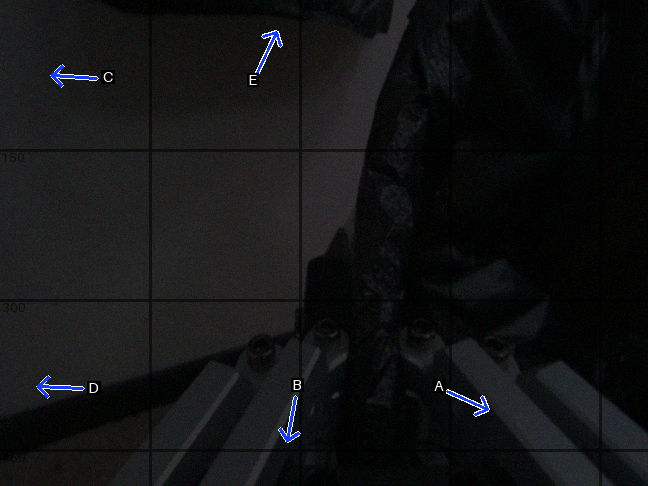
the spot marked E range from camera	35 cm.
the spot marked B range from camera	7 cm.
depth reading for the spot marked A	7 cm.
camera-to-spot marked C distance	28 cm.
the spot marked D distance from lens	40 cm.
